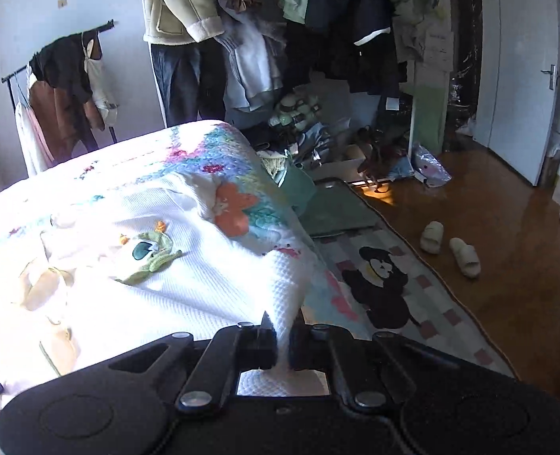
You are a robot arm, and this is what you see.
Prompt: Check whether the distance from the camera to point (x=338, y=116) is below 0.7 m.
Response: no

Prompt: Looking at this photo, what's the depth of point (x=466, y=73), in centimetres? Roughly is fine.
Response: Close to 207 cm.

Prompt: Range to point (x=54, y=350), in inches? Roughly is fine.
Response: Point (x=54, y=350) sits about 11 in away.

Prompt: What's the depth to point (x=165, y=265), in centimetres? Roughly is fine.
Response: The depth is 38 cm.

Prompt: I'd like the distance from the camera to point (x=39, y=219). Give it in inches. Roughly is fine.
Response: It's 22 in away.

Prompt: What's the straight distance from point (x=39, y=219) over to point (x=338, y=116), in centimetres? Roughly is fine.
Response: 152 cm or so.

